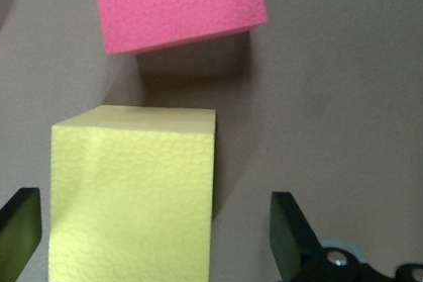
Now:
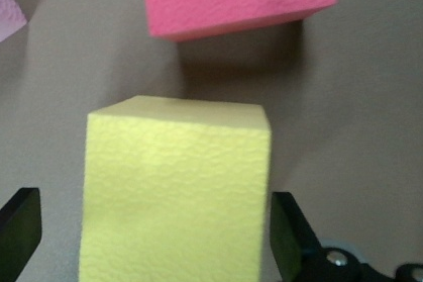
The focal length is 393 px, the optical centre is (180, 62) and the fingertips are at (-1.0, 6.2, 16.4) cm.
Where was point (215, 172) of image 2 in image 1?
[167, 173]
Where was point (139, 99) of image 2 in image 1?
[101, 109]
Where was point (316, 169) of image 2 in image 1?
[266, 165]
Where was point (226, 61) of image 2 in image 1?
[182, 70]
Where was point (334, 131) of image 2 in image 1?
[281, 131]
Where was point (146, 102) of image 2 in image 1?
[107, 112]
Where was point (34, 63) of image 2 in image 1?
[2, 77]
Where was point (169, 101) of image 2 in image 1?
[129, 110]
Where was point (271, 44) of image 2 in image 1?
[221, 54]
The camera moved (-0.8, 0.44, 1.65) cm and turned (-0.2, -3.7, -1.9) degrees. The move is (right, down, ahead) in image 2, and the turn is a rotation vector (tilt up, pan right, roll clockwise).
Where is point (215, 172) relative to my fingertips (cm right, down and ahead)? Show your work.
In image 1: (167, 173)
Lens distortion: small
Corrected for the turn = (167, 173) rotated by (0.2, 3.7, 1.9) degrees = (189, 171)
Shift in x = 189 - 215 = -26 px
Pixels from centre = 189 - 180 = 9 px
Depth = (focal length · move right - pixels from centre · move ahead) / shift = (393 · (-0.8) - 9 · 1.65) / (-26) = (-314.4 - 14.85) / (-26) = -329.25 / (-26) = 12.7 cm
Right of the camera = (x - centre x) · depth / focal length = (215 - 180) · 12.7 / 393 = 1.1 cm
Down from the camera = (y - centre y) · depth / focal length = (172 - 62) · 12.7 / 393 = 3.6 cm
From the fingertips = (right, down, depth) - fingertips = (1.1, 3.6, 12.7) - (-1.0, 6.2, 16.4) = (2.1, -2.6, -3.7) cm
Is that point where the fingertips would close? no
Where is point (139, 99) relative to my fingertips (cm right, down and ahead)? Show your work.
In image 1: (101, 109)
Lens distortion: small
Corrected for the turn = (101, 109) rotated by (0.2, 3.7, 1.9) degrees = (126, 105)
Shift in x = 126 - 139 = -13 px
Pixels from centre = 126 - 180 = -54 px
Depth = (focal length · move right - pixels from centre · move ahead) / shift = (393 · (-0.8) - (-54) · 1.65) / (-13) = (-314.4 - (-89.1)) / (-13) = -225.3 / (-13) = 17.3 cm
Right of the camera = (x - centre x) · depth / focal length = (139 - 180) · 17.3 / 393 = -1.8 cm
Down from the camera = (y - centre y) · depth / focal length = (99 - 62) · 17.3 / 393 = 1.6 cm
From the fingertips = (right, down, depth) - fingertips = (-1.8, 1.6, 17.3) - (-1.0, 6.2, 16.4) = (-0.8, -4.6, 0.9) cm
Is that point where the fingertips would close? no
